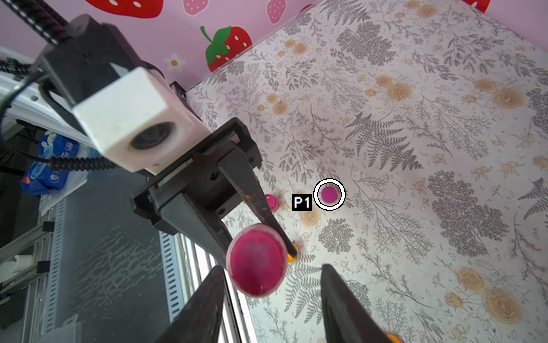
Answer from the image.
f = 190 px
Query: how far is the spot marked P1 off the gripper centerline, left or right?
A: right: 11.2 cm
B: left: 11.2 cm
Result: A
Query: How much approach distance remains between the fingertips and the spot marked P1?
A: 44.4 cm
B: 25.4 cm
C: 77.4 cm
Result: B
